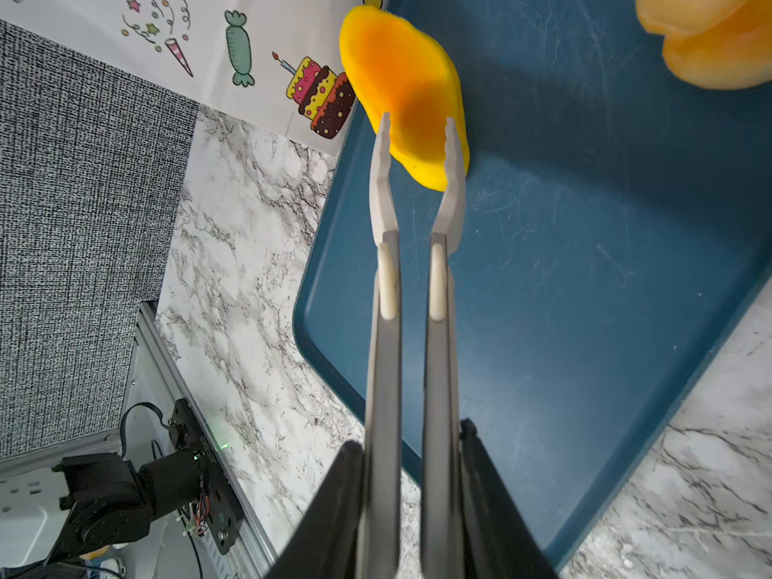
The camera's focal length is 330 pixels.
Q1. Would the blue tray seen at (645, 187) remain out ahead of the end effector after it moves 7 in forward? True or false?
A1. False.

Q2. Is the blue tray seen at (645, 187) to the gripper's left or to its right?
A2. The answer is right.

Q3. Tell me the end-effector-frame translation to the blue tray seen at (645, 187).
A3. Move the gripper 4.7 in to the right, 1.9 in up and 4.2 in forward.

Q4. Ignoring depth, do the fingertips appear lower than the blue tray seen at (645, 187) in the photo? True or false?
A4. True.

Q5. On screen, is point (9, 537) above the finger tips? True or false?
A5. False.

